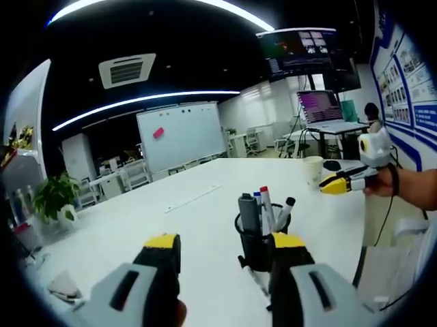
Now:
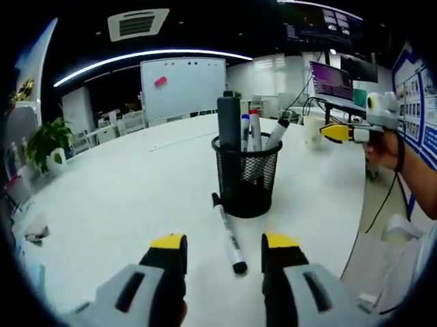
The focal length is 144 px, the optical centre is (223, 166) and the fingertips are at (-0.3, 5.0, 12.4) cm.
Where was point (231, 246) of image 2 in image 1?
[262, 295]
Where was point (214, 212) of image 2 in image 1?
[243, 272]
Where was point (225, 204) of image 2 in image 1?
[250, 262]
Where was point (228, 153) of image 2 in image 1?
[251, 237]
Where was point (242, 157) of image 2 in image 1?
[263, 238]
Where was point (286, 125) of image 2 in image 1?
[292, 203]
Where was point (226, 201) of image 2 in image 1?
[250, 259]
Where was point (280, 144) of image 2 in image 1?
[289, 216]
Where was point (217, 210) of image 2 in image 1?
[245, 270]
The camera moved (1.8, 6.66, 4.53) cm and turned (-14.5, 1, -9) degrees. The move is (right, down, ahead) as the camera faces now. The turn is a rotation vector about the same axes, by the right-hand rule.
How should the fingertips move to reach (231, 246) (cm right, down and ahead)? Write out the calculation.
In image 1: (262, 295)
Lens distortion: too large to triangulate
Depth by eye ~ 13.5 cm
Right of the camera ~ 0.8 cm
Down from the camera ~ 8.6 cm
Offset = (right, down, depth) - fingertips = (0.8, 8.6, 13.5) - (-0.3, 5.0, 12.4) = (1.1, 3.6, 1.1) cm
Between the fingers? no
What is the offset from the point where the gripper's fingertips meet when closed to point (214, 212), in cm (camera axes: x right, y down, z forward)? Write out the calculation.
In image 1: (243, 272)
Lens distortion: too large to triangulate
Depth by eye ~ 18.6 cm
Right of the camera ~ -1.3 cm
Down from the camera ~ 6.2 cm
Offset = (right, down, depth) - fingertips = (-1.3, 6.2, 18.6) - (-0.3, 5.0, 12.4) = (-1.0, 1.2, 6.2) cm
Between the fingers? no
